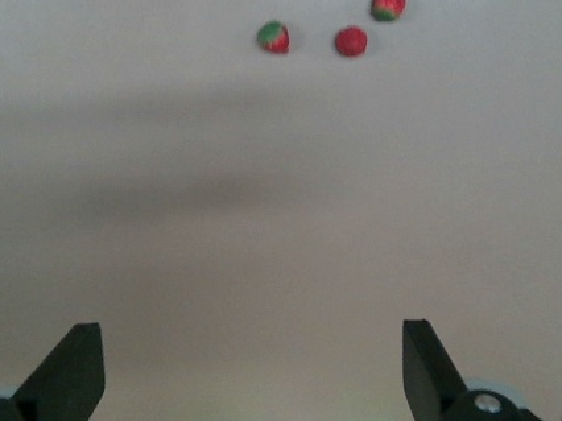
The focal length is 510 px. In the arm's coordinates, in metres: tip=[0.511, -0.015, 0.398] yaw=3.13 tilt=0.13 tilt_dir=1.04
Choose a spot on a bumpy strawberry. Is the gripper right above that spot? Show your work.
Bumpy strawberry: at (387, 3)
Going straight down, the gripper lands at: (296, 115)
Gap right in the image ~ 0.092 m
Gap up in the image ~ 0.116 m
Image right, in the arm's axes = (cos(yaw), sin(yaw)) = (cos(3.13), sin(3.13)) = (-1.000, 0.012)
Image up, in the arm's axes = (-sin(yaw), cos(yaw)) = (-0.012, -1.000)
Move = gap right * image right + gap up * image up = 0.092 * (-1.000, 0.012) + 0.116 * (-0.012, -1.000) = (-0.093, -0.115) m
Goal = tip + move = (0.511, -0.015) + (-0.093, -0.115) = (0.418, -0.130) m
Distance to move = sqrt((-0.093)**2 + (-0.115)**2) = 0.148 m
Lined up (within 0.02 m)? 0.148 >= 0.02, so no
